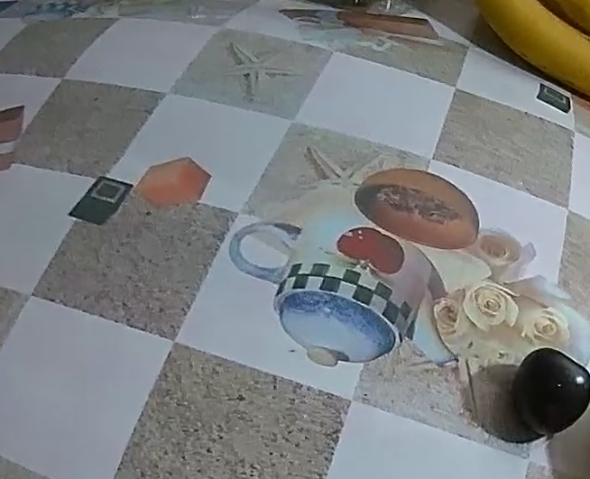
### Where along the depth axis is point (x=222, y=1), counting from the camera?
34.2 centimetres.

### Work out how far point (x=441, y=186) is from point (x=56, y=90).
21.0 centimetres.

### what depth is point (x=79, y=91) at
28.3 centimetres.

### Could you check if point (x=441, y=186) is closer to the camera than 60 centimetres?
Yes.

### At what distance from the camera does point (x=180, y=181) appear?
24.2 centimetres.

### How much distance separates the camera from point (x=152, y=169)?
24.7 centimetres.

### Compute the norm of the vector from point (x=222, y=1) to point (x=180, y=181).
16.7 centimetres.

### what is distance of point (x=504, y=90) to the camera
29.4 centimetres.

